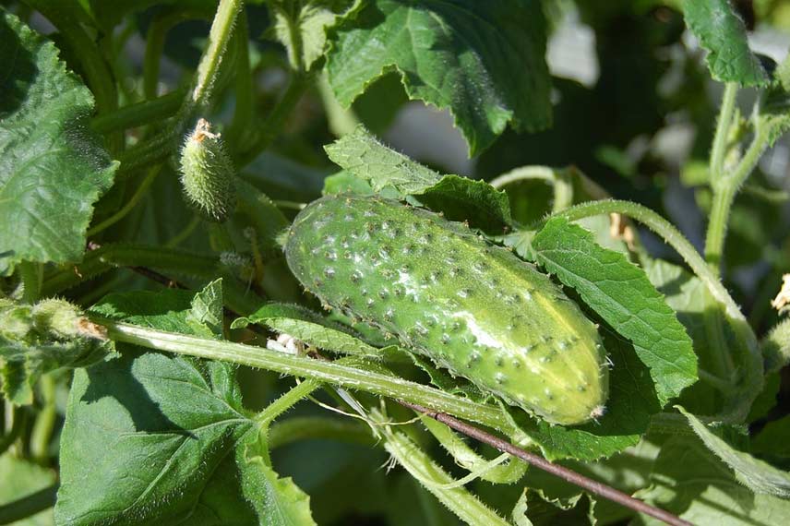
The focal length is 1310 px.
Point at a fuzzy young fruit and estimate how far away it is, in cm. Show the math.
Location: (454, 301)
Edge pixels: (299, 215), (606, 389)
Span in pixels = sqrt((606 - 299)^2 + (389 - 215)^2) = 353 px
Physical span ≈ 10.3 cm
Depth = focal length * physical span / span in pixels = 1310 * 10.3 / 353 = 38.2 cm
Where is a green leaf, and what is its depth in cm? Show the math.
Location: (162, 431)
Edge pixels: (120, 294), (190, 523)
Span in pixels = sqrt((190 - 120)^2 + (523 - 294)^2) = 239 px
Physical span ≈ 7.2 cm
Depth = focal length * physical span / span in pixels = 1310 * 7.2 / 239 = 39.5 cm
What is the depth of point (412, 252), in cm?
38.9
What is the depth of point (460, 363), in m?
0.374
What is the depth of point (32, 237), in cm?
36.9
